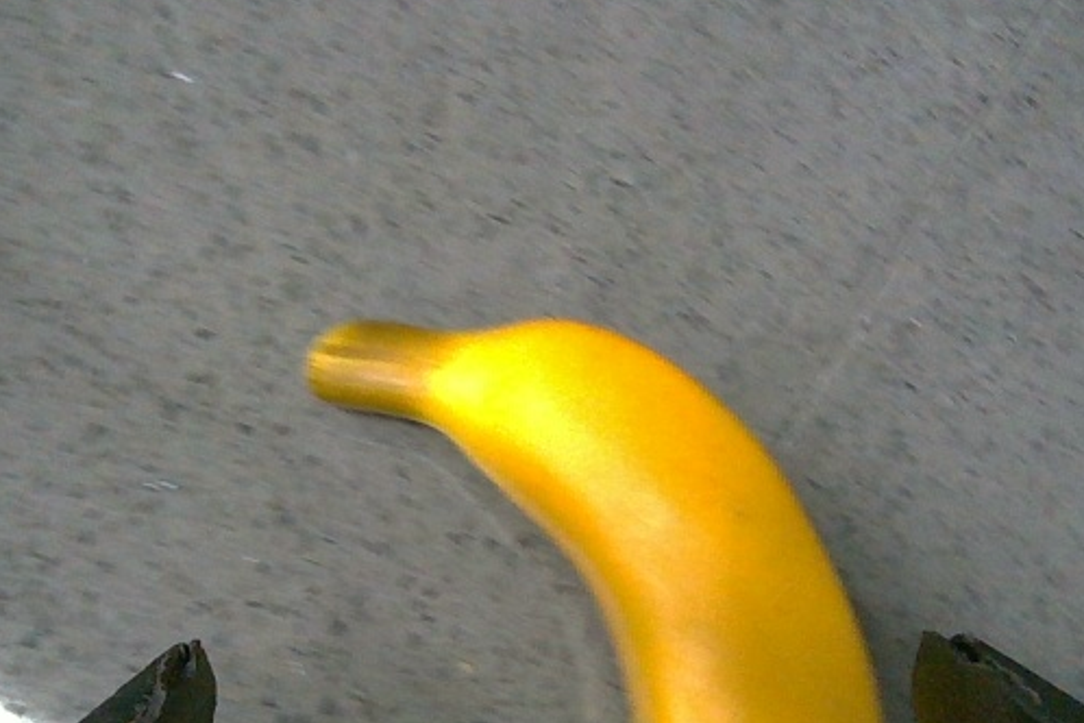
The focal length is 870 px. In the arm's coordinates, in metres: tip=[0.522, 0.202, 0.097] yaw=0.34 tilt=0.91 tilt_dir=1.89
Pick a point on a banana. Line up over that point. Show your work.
Banana: at (684, 586)
Spot straight below the gripper: (499, 715)
Error right in the image ≈ 0.025 m
Error up in the image ≈ 0.016 m
Image right, in the arm's axes = (cos(yaw), sin(yaw)) = (cos(0.34), sin(0.34)) = (0.943, 0.333)
Image up, in the arm's axes = (-sin(yaw), cos(yaw)) = (-0.333, 0.943)
Move = error right × image right + error up × image up = 0.025 × (0.943, 0.333) + 0.016 × (-0.333, 0.943) = (0.018, 0.023) m
Target = tip + move = (0.522, 0.202) + (0.018, 0.023) = (0.540, 0.225) m
Length of the move = √(0.018² + 0.023²) = 0.029 m
Lined up already (within 0.02 m)? 0.029 ≥ 0.02, so no
